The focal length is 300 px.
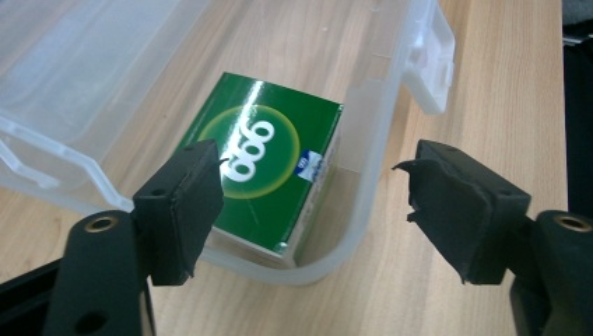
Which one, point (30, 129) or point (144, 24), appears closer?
point (30, 129)

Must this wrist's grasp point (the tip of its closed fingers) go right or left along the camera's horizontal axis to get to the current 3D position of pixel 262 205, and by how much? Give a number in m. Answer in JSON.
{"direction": "left", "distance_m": 0.026}

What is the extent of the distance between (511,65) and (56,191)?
0.397 metres

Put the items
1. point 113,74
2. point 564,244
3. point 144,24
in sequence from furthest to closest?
point 144,24
point 113,74
point 564,244

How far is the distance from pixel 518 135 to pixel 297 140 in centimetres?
19.2

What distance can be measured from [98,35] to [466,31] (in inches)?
14.72

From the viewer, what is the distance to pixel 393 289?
0.194 metres

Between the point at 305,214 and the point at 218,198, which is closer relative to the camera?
the point at 218,198

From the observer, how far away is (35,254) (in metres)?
0.219

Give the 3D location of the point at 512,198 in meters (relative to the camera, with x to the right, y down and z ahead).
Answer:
(0.050, 0.007, 0.068)

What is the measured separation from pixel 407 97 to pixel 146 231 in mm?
240

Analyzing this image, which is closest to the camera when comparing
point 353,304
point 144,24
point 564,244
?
point 564,244

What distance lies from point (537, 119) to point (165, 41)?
345 mm

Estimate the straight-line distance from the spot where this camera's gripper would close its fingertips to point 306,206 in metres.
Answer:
0.035

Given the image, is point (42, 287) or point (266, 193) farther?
point (266, 193)

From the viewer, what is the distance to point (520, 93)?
0.251 metres

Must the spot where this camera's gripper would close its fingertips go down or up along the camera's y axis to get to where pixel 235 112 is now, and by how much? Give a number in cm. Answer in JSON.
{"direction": "up", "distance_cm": 3.6}

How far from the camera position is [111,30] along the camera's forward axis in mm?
322

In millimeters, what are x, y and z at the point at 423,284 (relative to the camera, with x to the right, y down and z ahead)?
(82, 76, 193)

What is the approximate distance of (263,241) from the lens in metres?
0.133

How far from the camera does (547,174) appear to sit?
0.219 m

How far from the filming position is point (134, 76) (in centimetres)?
28.9

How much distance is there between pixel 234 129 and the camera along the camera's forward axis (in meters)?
0.158

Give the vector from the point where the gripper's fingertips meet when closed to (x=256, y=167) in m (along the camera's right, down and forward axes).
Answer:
(-0.029, -0.007, 0.035)

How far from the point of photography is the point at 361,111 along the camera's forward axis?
25.4 cm

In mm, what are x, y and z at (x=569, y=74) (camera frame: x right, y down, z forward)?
(268, -90, 294)

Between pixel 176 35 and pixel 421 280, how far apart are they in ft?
1.030
